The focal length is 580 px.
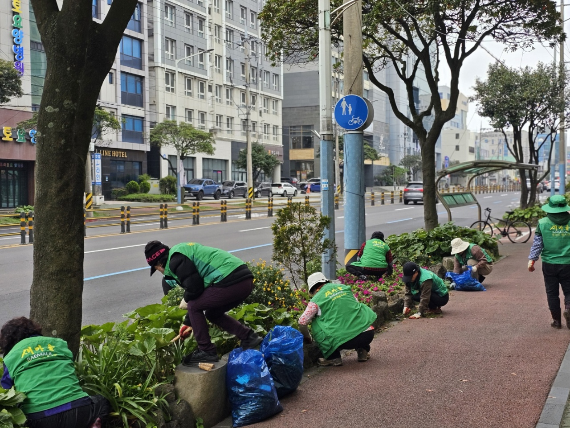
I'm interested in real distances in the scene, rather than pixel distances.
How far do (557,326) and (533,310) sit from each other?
1.10 metres

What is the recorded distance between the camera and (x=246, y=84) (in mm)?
44219

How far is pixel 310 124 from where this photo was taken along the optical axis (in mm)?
78750

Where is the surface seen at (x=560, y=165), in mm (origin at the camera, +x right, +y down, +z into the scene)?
(13958, -2467, 29500)

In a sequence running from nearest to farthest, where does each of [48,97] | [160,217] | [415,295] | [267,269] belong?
1. [48,97]
2. [267,269]
3. [415,295]
4. [160,217]

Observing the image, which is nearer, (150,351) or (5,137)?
(150,351)

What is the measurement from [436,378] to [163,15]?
4870 centimetres

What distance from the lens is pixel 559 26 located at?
15.7 metres

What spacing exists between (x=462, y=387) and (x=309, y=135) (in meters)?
75.0

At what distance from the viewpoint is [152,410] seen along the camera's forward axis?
13.3ft

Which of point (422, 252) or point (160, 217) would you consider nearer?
point (422, 252)

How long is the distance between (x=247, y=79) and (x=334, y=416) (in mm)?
41192

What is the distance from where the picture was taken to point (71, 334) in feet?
14.3

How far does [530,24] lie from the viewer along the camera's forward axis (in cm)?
1523

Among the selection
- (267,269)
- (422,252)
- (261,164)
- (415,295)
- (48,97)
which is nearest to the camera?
(48,97)

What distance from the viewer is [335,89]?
57.4 metres

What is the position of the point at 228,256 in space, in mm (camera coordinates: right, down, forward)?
(-470, 355, 4867)

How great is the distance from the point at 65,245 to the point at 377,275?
6296 millimetres

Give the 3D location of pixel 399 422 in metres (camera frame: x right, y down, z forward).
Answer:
(0.87, 1.58, 4.43)

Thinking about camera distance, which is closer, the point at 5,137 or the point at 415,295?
the point at 415,295

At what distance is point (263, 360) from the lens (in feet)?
15.3

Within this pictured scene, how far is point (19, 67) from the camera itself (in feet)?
107

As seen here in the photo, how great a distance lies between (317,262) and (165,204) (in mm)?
15704
